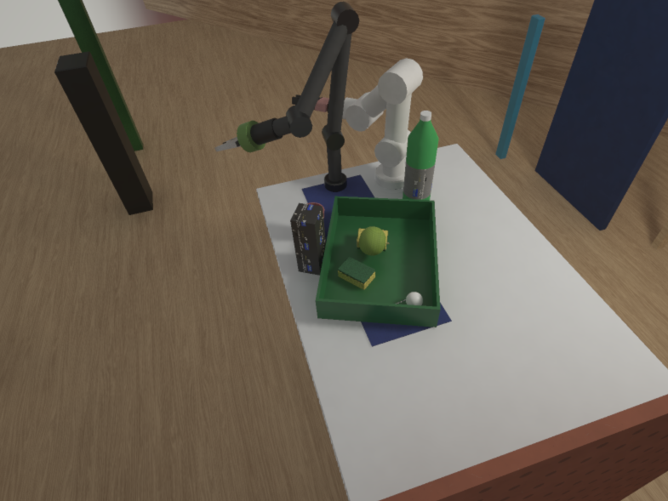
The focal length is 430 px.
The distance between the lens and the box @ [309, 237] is 112 centimetres.
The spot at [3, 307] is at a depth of 211 centimetres.
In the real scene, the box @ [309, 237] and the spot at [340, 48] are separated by 49 centimetres, point to point.
